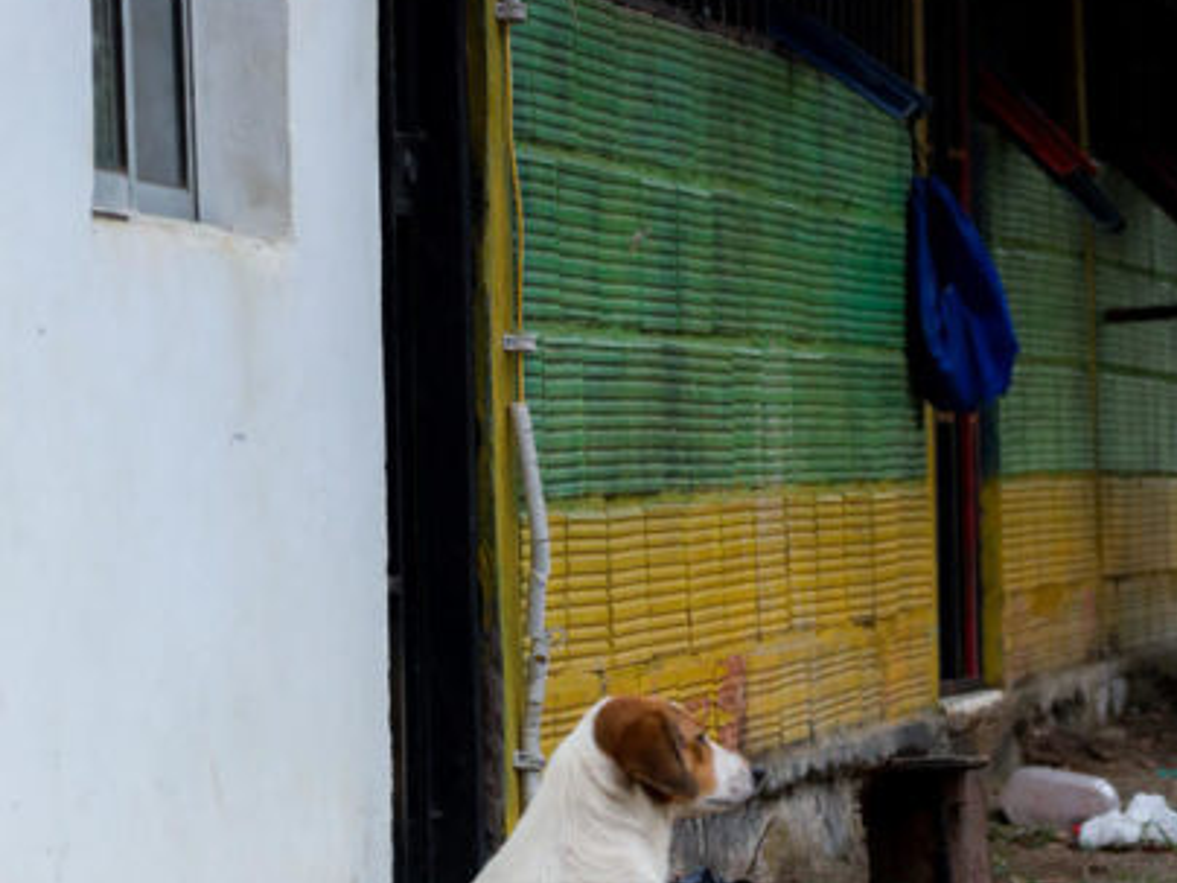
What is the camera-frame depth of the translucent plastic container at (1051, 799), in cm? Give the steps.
Edge pixels: (998, 795), (1120, 804)
Actual size parallel to the image plane ≈ 38.4 cm
Size in the image = sqrt((1120 - 998)^2 + (804 - 795)^2) = 122 px
Focal length ≈ 3250 px
Depth = focal length * actual size / size in the image = 3250 * 38.4 / 122 = 1023.0 cm
